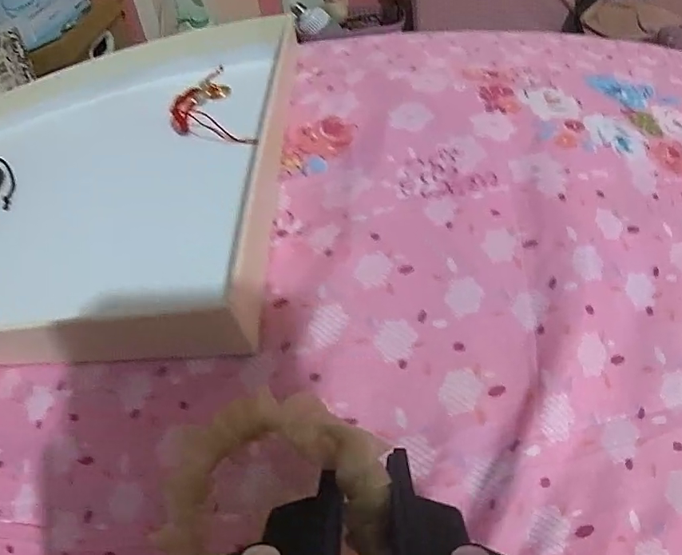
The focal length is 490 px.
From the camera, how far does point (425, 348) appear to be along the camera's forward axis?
0.570ft

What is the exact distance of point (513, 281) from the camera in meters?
0.18

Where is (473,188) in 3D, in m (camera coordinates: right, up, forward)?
(0.059, 0.041, 0.215)

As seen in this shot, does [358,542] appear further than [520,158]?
No

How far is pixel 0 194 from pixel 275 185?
21.9cm

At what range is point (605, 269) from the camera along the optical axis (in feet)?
0.59

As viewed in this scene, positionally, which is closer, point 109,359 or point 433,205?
point 109,359

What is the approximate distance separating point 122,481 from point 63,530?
0.03 metres

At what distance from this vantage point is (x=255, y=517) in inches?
5.72

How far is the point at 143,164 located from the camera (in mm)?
271

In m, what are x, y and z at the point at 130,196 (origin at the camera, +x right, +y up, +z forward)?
(-0.117, 0.047, 0.255)

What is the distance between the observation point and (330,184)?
0.23 m

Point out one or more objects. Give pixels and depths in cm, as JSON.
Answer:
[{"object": "pale beige scrunchie", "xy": [232, 429], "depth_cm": 12.6}]

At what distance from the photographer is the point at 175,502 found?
119 mm

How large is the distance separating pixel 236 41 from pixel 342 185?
167 mm

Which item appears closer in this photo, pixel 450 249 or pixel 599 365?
pixel 599 365

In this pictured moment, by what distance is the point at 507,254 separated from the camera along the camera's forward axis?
19.1cm

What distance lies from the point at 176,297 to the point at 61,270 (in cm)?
7.9
